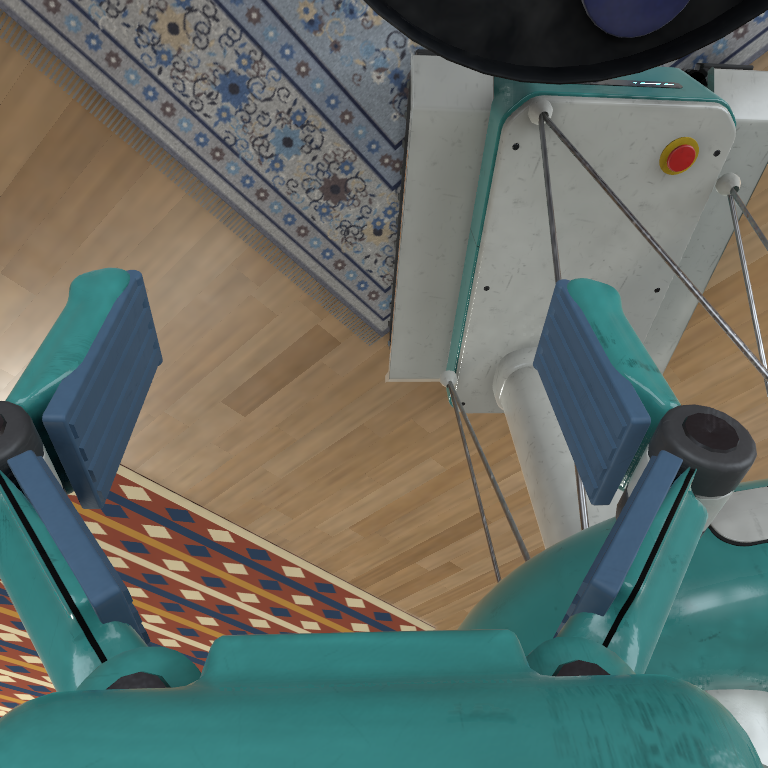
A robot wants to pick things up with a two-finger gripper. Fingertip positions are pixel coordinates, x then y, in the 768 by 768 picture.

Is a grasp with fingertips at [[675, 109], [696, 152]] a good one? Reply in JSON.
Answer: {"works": false, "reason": "slips"}

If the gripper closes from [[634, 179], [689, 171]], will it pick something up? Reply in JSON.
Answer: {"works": false, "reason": "slips"}

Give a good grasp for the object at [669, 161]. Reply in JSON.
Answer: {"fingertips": [[660, 173], [698, 137]]}

